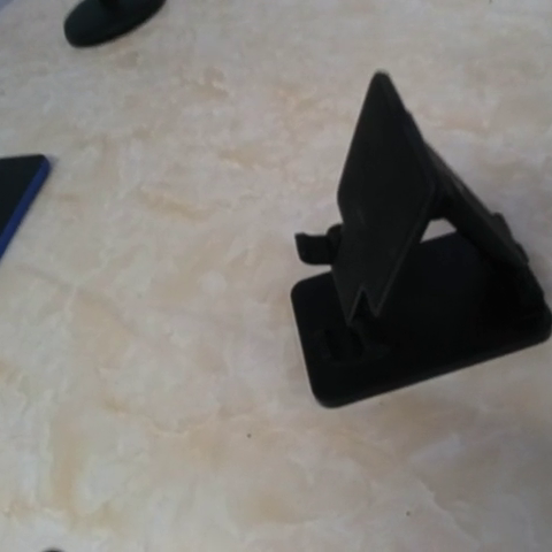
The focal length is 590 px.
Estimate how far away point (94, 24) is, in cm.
52.9
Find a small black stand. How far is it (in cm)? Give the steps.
Location: (406, 311)
Edges: (358, 118), (439, 374)
Apparent size = sqrt((439 - 358)^2 + (374 - 118)^2) = 269 px
True size: about 11.6 cm
Depth = focal length * true size / apparent size = 590 * 11.6 / 269 = 25.4 cm
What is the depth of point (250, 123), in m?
0.40
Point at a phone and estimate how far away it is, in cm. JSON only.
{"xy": [2, 194], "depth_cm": 40.5}
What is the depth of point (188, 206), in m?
0.36
